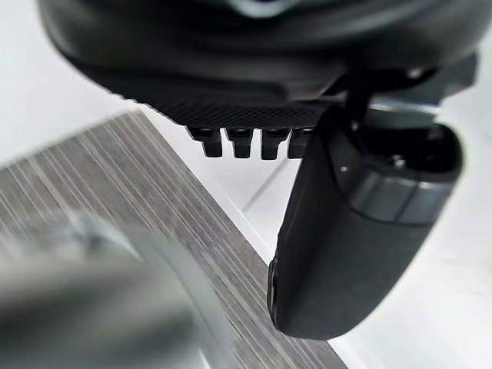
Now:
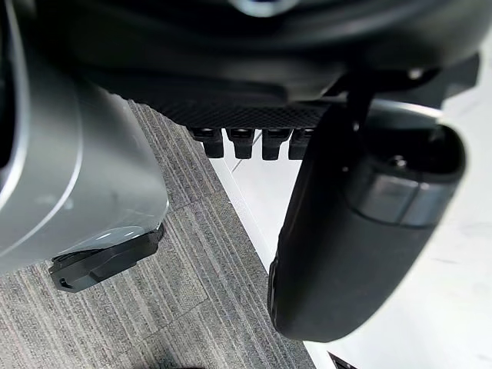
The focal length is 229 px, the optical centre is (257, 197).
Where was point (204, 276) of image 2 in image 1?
[237, 315]
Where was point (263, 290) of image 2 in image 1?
hidden
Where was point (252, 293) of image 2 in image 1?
hidden
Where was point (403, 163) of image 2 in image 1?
on the gripper
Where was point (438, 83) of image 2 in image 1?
on the gripper
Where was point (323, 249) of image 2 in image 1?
on the gripper
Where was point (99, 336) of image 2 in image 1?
out of view
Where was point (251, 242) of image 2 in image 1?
hidden
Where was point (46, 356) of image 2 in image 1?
out of view
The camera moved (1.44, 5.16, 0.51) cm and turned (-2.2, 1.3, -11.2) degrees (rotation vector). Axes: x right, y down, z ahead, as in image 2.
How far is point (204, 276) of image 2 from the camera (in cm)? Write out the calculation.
Match in image 1: (237, 315)
Lens distortion: small
Corrected for the turn = (237, 315) rotated by (2.2, -1.3, 11.2) degrees = (211, 298)
Shift in y = 298 - 276 = 22 px
Pixels from centre = 298 - 197 = 101 px
Depth = (focal length · move down - pixels from centre · move ahead) / shift = (229 · 5.16 - 101 · 0.51) / 22 = (1181.64 - 51.51) / 22 = 1130.13 / 22 = 51.4 cm
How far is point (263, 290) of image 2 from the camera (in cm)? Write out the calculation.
Match in image 1: hidden, so can't triangulate
Estimated depth ≈ 56.2 cm
